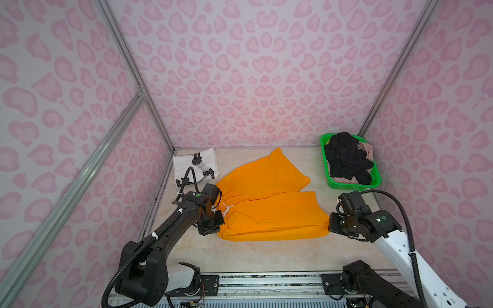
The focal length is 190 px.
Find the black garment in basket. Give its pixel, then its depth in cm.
(346, 160), 102.0 cm
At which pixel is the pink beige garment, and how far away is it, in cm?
(368, 148), 105.5 cm
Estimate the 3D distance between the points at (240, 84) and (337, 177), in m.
0.700
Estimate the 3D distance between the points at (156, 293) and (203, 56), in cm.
88.0
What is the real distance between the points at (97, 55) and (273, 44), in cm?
67.7
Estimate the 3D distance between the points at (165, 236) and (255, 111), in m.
0.802
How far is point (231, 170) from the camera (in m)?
1.106
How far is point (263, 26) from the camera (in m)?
0.781
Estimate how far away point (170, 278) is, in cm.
50.6
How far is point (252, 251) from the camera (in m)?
0.837
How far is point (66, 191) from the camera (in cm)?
57.1
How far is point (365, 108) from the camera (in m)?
1.056
